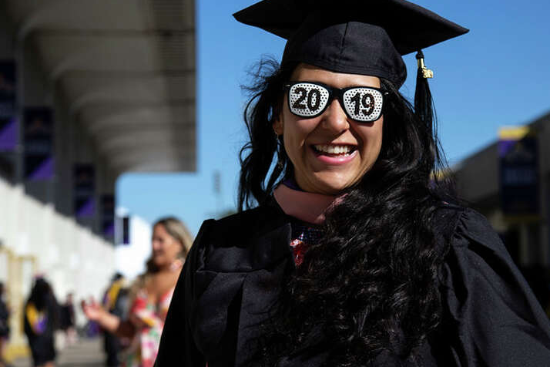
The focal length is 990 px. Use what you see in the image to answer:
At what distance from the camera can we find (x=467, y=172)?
2785 centimetres

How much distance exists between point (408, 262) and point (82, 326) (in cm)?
3942

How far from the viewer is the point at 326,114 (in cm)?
218

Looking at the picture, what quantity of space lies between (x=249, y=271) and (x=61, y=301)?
3048 cm

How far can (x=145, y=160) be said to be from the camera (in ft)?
167

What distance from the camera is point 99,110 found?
36.2 m

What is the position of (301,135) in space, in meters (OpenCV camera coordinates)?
(0.06, -0.11, 2.23)

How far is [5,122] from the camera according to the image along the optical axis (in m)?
18.1

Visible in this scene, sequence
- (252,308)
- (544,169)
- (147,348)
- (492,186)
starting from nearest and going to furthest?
(252,308)
(147,348)
(544,169)
(492,186)

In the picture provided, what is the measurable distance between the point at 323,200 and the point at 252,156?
38cm

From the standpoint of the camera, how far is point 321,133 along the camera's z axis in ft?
7.24

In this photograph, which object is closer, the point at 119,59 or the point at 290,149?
the point at 290,149

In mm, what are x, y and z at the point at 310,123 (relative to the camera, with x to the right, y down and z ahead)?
(78, -133, 2204)

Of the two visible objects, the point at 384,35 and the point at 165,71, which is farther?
the point at 165,71

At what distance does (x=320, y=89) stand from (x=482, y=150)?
24.5 meters

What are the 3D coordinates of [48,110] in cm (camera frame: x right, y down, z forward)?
(-513, -165, 2258)

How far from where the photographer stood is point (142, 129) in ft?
134

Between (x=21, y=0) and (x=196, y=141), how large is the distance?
20805 mm

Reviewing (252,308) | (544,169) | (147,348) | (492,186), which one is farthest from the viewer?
(492,186)

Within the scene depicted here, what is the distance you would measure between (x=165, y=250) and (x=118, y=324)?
72 centimetres

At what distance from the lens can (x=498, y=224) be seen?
1484 inches

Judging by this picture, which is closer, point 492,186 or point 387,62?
point 387,62

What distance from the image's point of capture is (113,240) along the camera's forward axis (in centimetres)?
5103
